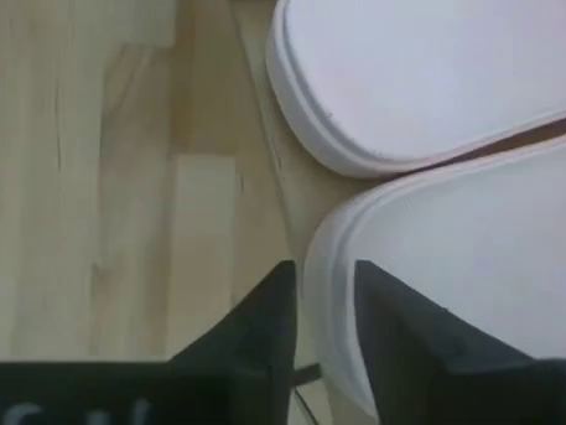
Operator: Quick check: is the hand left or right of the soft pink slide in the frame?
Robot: Left
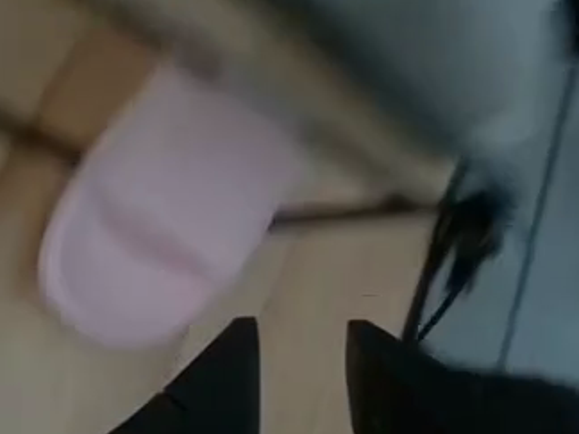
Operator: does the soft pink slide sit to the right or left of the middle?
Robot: Left
